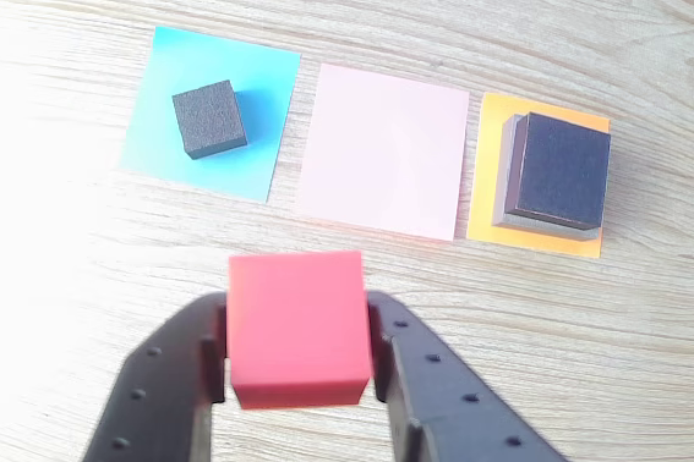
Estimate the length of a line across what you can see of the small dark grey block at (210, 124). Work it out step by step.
Physical size ≈ 4.3 cm
Edge pixels: (201, 87), (217, 153)
Size in pixels = √((217 - 201)² + (153 - 87)²) = 68 px
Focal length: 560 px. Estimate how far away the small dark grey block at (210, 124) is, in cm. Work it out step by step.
Distance = focal length × physical size / size in pixels = 560 × 4.3 / 68 = 35.4 cm
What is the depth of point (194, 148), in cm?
34.3
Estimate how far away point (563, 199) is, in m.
0.302
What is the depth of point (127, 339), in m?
0.338
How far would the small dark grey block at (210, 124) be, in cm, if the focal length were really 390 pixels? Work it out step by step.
Distance = focal length × physical size / size in pixels = 390 × 4.3 / 68 = 24.7 cm
